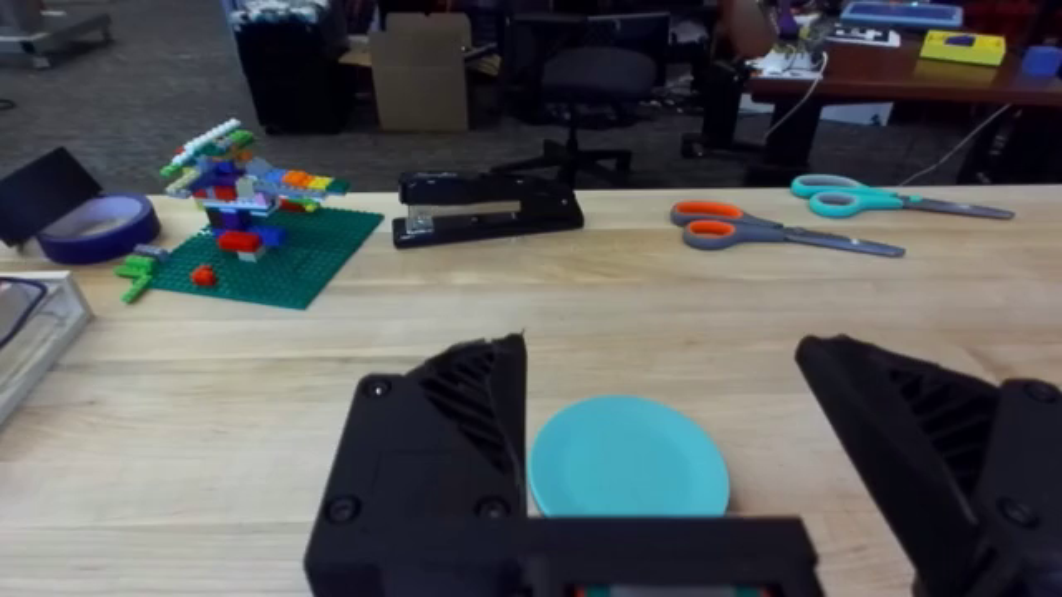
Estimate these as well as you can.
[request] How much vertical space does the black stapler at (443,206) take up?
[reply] 3.9 cm
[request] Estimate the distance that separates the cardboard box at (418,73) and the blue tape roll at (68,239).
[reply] 269.2 cm
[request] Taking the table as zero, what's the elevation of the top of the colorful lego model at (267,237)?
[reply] 10.4 cm
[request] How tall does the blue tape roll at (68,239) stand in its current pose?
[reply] 2.4 cm
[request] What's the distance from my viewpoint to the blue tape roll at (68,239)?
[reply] 53.9 cm
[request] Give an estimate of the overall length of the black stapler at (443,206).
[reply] 16.2 cm
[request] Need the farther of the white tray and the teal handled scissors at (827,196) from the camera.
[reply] the teal handled scissors
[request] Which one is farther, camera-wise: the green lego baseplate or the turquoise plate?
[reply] the green lego baseplate
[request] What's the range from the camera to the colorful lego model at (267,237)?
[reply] 54.9 cm
